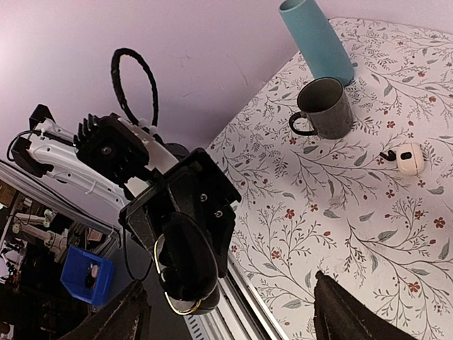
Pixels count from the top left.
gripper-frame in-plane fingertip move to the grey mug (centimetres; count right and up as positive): [+18.6, +1.8]
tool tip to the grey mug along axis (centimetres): 38.4
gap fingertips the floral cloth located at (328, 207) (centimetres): 32.7
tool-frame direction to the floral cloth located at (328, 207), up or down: down
